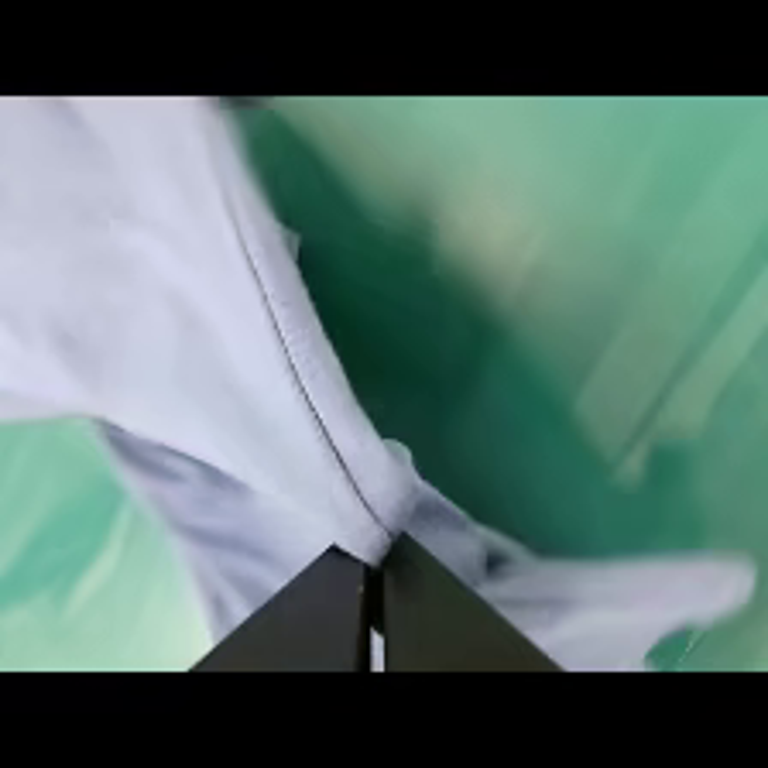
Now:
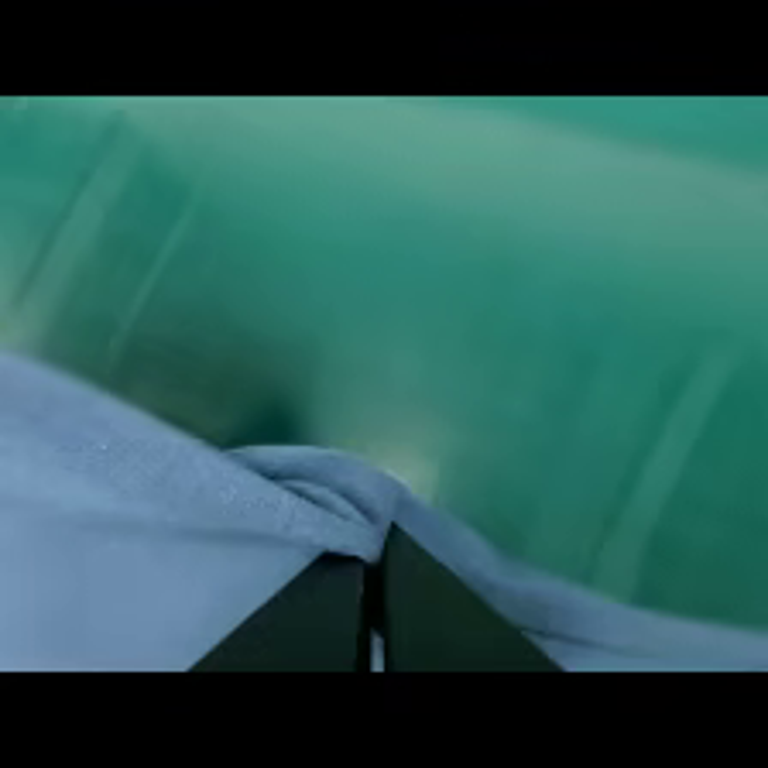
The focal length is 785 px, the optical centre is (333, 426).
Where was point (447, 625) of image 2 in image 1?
on the gripper
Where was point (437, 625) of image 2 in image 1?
on the gripper
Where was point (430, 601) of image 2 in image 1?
on the gripper
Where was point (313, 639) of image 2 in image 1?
on the gripper
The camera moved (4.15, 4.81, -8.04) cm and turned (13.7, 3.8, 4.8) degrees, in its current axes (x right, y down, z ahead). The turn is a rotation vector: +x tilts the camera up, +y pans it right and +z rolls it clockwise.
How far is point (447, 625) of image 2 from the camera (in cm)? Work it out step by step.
Same point in image 1: it moves with the camera, so can't triangulate
Estimated depth ≈ 11.6 cm
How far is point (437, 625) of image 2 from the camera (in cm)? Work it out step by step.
Same point in image 1: it moves with the camera, so can't triangulate
Estimated depth ≈ 11.6 cm
